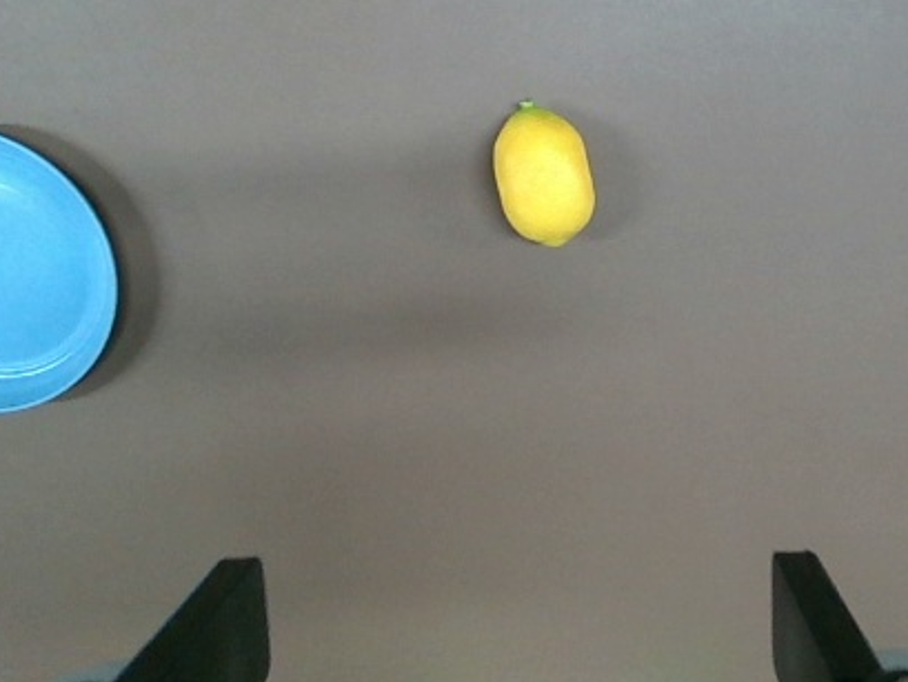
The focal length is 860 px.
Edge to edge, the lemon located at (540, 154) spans 0.056 m.
